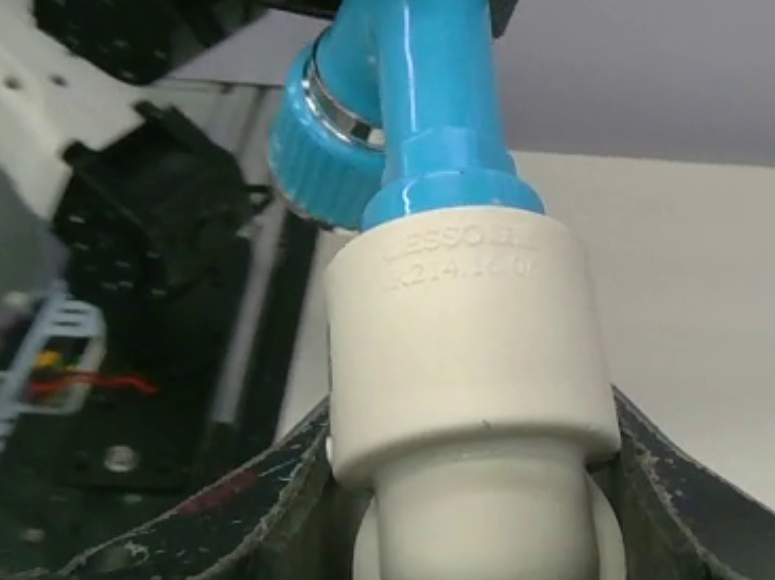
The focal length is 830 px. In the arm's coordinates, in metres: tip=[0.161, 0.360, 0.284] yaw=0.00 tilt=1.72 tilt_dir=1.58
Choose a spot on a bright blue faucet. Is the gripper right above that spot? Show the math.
Bright blue faucet: pixel (401, 68)
Spot straight below the gripper: (485, 400)
Error right in the image: about -0.019 m
Error up in the image: about 0.022 m
Image right, in the arm's axes = (cos(yaw), sin(yaw)) = (cos(0.00), sin(0.00)) = (1.000, 0.000)
Image up, in the arm's axes = (-sin(yaw), cos(yaw)) = (0.000, 1.000)
Move = error right * image right + error up * image up = -0.019 * (1.000, 0.000) + 0.022 * (0.000, 1.000) = (-0.019, 0.022) m
Target = tip + move = (0.161, 0.360) + (-0.019, 0.022) = (0.142, 0.382) m
Length of the move = sqrt((-0.019)^2 + 0.022^2) = 0.029 m
Lined up (within 0.02 m)? 0.029 >= 0.02, so no
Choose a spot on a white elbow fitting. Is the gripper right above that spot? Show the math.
White elbow fitting: pixel (471, 377)
Spot straight below the gripper: (485, 400)
Error right in the image: about -0.006 m
Error up in the image: about -0.031 m (measured parallel to the ground, though from here the point appears above the landing spot)
Image right, in the arm's axes = (cos(yaw), sin(yaw)) = (cos(0.00), sin(0.00)) = (1.000, 0.000)
Image up, in the arm's axes = (-sin(yaw), cos(yaw)) = (0.000, 1.000)
Move = error right * image right + error up * image up = -0.006 * (1.000, 0.000) + (-0.031) * (0.000, 1.000) = (-0.006, -0.031) m
Target = tip + move = (0.161, 0.360) + (-0.006, -0.031) = (0.155, 0.329) m
Length of the move = sqrt((-0.006)^2 + (-0.031)^2) = 0.032 m
Lined up (within 0.02 m)? 0.032 >= 0.02, so no
